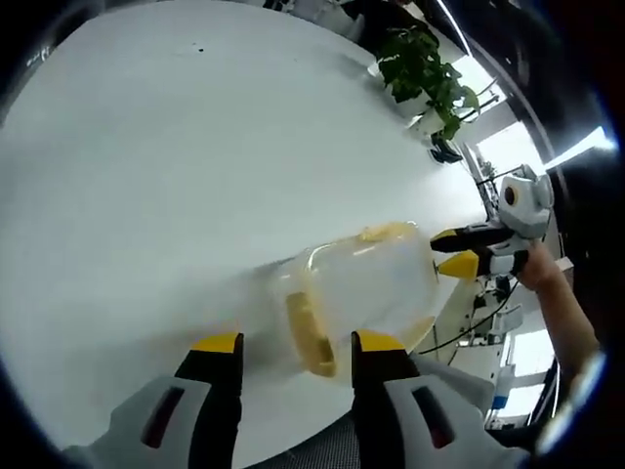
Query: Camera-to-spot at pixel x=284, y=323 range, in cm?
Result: 18.3
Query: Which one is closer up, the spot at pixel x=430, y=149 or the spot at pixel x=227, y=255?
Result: spot at pixel x=227, y=255
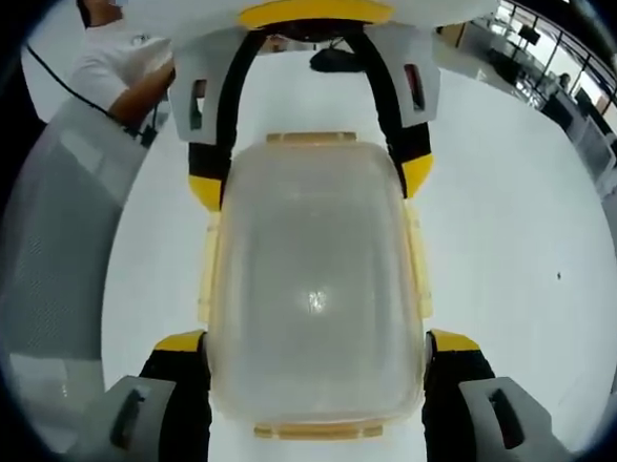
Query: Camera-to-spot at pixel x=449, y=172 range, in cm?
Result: 22.3
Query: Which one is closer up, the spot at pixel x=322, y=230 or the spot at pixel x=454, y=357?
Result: spot at pixel x=454, y=357
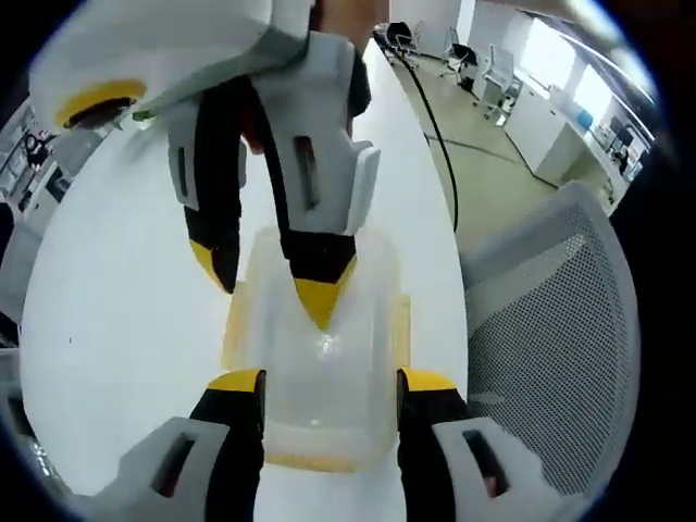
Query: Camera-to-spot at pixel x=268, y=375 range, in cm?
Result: 19.0
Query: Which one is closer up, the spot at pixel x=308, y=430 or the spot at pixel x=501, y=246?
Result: spot at pixel x=308, y=430
